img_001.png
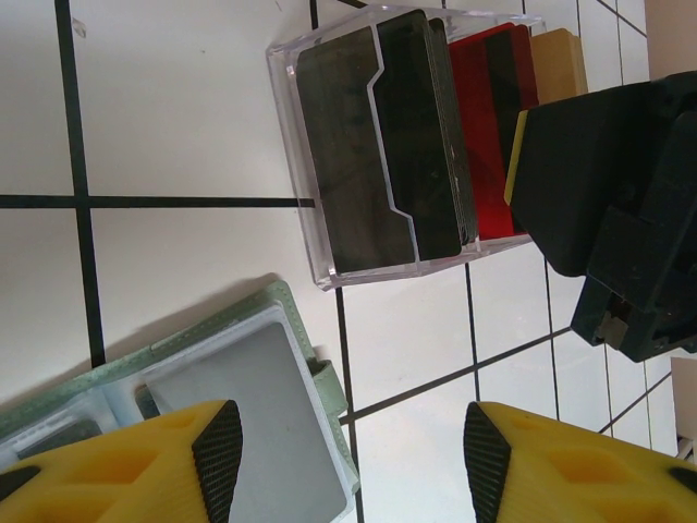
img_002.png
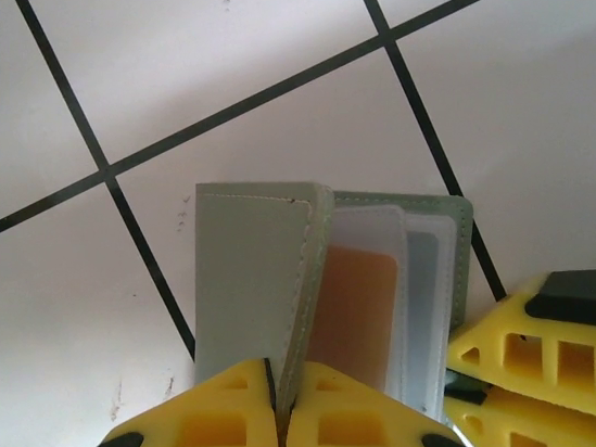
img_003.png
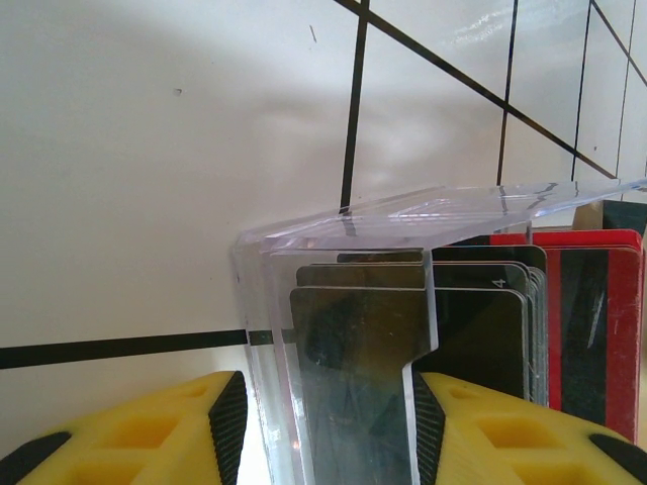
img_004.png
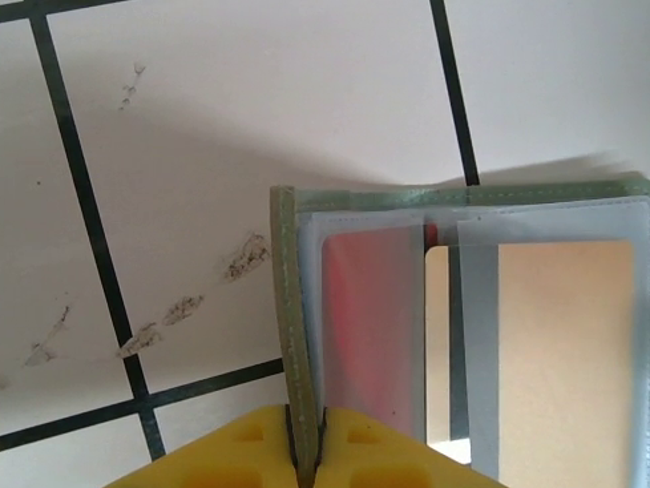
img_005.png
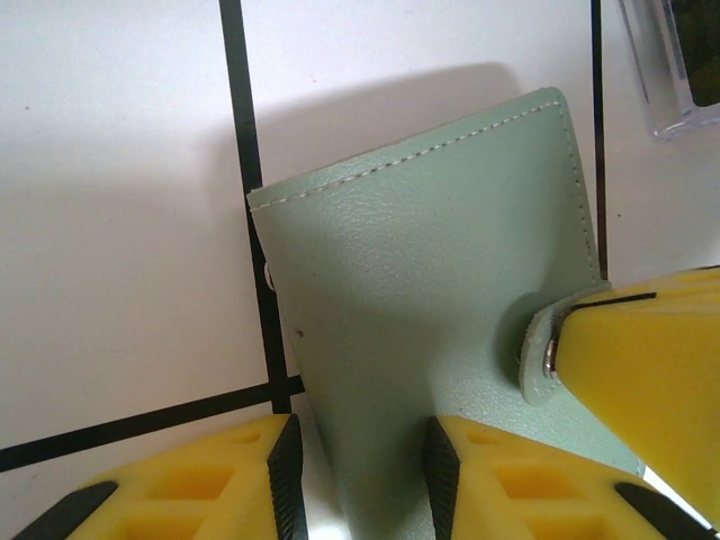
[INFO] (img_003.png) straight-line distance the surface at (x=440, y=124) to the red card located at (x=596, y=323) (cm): 8.9
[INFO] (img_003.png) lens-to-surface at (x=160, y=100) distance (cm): 8.7
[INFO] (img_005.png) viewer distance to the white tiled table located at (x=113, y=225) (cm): 7.7
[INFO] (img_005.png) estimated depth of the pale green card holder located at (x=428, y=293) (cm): 8.9
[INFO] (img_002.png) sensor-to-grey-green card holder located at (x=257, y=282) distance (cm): 9.2
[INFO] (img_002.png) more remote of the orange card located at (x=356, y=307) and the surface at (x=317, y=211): orange card located at (x=356, y=307)
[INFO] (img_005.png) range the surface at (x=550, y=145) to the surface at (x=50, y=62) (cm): 9.6
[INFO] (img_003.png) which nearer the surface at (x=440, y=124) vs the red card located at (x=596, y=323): red card located at (x=596, y=323)
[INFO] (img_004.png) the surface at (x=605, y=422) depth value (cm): 14.2
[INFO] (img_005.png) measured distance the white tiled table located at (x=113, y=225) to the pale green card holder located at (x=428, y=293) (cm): 5.9
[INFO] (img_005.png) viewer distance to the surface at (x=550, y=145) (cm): 9.6
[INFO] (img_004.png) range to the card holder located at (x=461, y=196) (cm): 14.5
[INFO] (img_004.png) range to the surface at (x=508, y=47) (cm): 14.6
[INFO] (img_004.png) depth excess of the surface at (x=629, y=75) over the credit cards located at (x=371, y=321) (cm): 2.6
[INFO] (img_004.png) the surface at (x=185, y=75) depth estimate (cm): 12.9
